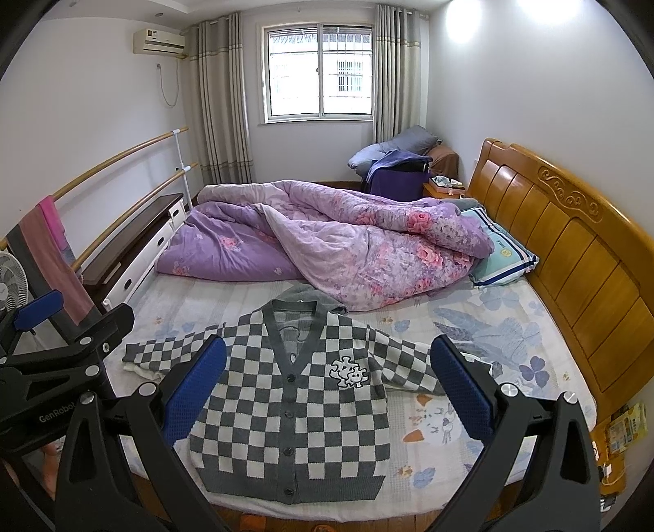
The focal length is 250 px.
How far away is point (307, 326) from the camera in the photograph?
2.714 ft

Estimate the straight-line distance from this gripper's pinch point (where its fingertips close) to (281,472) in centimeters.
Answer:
56.6

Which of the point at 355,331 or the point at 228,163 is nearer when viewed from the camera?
the point at 355,331

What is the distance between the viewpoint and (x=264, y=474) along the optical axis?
440 mm

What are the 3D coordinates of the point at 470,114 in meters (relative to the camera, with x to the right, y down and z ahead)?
(1.270, -1.318, 1.624)

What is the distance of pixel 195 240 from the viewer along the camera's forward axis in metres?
1.14

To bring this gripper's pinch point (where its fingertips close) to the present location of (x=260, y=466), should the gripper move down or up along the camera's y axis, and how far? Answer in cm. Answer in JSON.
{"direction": "down", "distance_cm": 44.9}

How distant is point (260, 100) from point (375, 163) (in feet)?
5.63

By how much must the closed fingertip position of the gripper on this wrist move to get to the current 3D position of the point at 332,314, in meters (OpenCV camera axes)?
(0.026, 0.127, 0.729)

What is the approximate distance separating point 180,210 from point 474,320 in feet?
8.52

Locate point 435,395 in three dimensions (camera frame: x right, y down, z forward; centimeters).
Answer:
(33.5, 38.9, 63.6)

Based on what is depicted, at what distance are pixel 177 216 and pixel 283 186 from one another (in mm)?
1378

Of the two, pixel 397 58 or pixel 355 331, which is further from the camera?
pixel 397 58

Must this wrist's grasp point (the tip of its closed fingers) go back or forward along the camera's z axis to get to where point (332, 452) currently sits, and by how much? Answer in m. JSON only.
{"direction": "forward", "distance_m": 0.371}

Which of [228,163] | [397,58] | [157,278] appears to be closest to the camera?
[157,278]

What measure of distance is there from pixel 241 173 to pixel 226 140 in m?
0.49

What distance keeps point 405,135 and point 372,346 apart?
255.3 centimetres

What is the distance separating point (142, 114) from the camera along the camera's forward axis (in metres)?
1.69

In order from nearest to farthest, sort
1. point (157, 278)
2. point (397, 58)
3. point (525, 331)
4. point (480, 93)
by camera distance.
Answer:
1. point (525, 331)
2. point (157, 278)
3. point (480, 93)
4. point (397, 58)

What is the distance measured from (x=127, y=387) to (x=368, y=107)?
3539mm

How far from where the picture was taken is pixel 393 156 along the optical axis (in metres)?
2.14

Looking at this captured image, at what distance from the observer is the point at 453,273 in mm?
949

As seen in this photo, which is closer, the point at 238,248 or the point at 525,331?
the point at 525,331

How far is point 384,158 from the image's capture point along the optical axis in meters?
2.17

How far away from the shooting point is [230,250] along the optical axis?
3.633 ft

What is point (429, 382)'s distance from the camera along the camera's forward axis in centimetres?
65.3

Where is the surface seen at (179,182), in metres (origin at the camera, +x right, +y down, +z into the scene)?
(-1.632, -0.946, 2.379)
